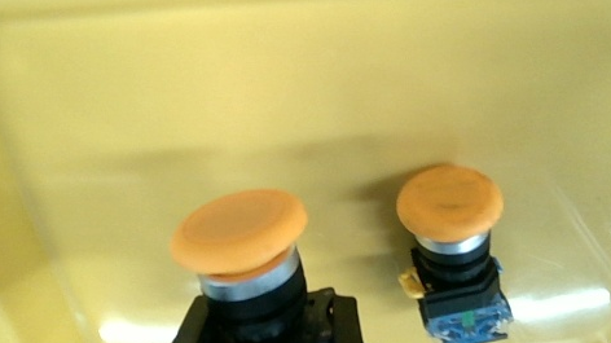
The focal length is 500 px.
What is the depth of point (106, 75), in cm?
18.0
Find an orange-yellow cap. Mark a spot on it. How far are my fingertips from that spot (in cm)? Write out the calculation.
Where the fingertips would meet: at (278, 326), depth ~ 16.4 cm
Orange-yellow cap: at (447, 203), depth ~ 19.0 cm
Forward = object depth - fingertip depth = 19.0 - 16.4 = 2.6 cm
Right of the fingertips ~ 6.2 cm
Down from the fingertips ~ -3.7 cm
Total distance = sqrt(forward**2 + right**2 + down**2) = sqrt(2.6**2 + 6.2**2 + (-3.7)**2) = 7.7 cm
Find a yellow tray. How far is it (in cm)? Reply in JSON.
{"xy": [88, 91], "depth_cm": 18.2}
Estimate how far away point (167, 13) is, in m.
0.170
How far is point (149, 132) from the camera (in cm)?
19.2
